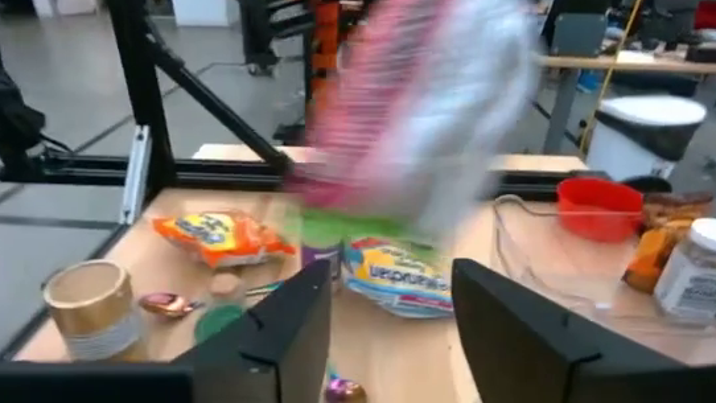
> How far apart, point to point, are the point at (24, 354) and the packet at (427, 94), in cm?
approx 47.5 centimetres
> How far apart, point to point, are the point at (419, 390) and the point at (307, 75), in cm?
approx 247.6 centimetres
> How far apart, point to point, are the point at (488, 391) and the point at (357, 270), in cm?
approx 34.7 centimetres
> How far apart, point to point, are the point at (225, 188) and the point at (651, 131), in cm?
approx 183.1 centimetres
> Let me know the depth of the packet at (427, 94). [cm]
Around 12.5 centimetres.
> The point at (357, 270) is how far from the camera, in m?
Approximately 0.430 metres.
